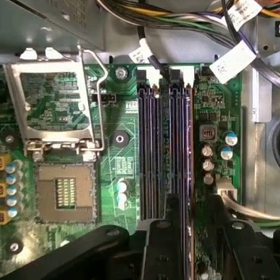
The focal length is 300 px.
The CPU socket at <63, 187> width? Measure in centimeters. About 3.9 cm
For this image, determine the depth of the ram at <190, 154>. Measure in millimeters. About 185 mm
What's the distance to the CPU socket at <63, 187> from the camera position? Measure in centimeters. About 20.2 cm
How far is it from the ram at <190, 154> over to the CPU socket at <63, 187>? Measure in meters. About 0.090 m
